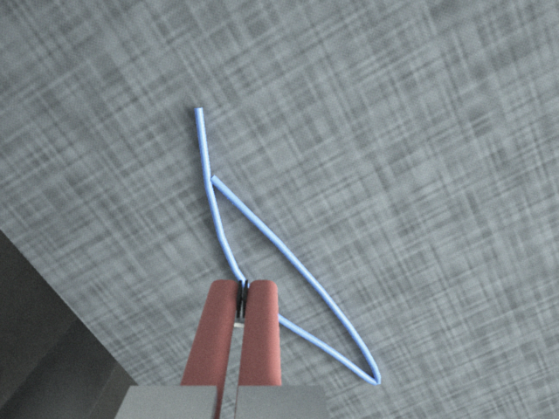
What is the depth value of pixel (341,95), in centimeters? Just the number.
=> 27
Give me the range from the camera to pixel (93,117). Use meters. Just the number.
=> 0.27
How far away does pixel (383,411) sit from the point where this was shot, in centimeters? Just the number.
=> 37
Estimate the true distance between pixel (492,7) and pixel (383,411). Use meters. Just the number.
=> 0.37
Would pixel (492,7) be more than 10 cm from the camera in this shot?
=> yes
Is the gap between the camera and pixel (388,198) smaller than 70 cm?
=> yes
